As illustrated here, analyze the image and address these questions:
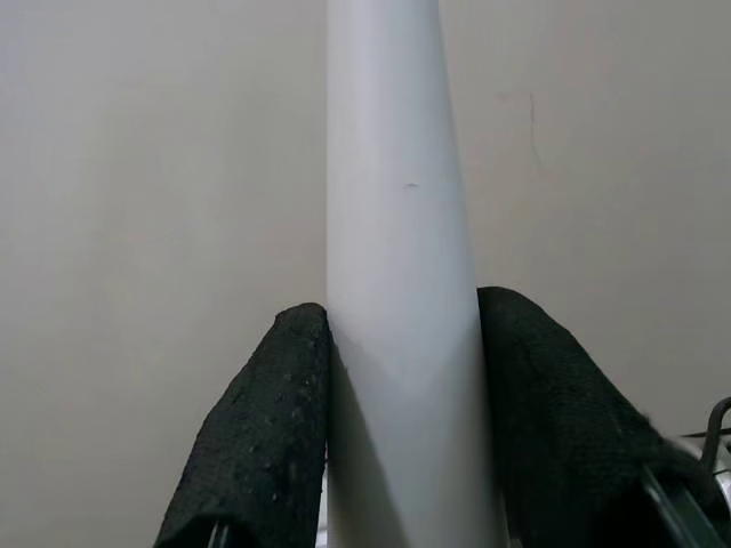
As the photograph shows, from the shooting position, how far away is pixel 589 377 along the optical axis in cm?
6.6

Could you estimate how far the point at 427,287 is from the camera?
8.3 cm

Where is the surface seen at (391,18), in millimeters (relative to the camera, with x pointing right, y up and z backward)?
(5, 54, -98)

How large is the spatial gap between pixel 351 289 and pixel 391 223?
0.014 meters

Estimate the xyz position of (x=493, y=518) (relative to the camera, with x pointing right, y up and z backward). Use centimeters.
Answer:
(2.1, -4.2, -7.8)

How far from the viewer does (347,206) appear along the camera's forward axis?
9.1cm

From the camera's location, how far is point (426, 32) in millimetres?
99

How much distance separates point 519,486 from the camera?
0.069 meters

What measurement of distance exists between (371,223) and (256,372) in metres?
0.035

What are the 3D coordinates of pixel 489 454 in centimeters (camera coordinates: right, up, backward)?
(2.1, -3.2, -8.1)

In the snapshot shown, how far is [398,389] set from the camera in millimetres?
77

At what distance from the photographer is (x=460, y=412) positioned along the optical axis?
7.9cm

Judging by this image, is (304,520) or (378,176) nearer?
(304,520)

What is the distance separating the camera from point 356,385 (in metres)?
0.080

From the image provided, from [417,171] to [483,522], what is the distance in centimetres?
6.3

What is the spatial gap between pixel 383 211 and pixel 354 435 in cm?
4.0

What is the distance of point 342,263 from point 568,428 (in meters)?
0.049

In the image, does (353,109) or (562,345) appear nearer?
(562,345)

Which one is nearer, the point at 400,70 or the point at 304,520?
the point at 304,520

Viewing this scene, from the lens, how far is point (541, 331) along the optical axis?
0.076 meters
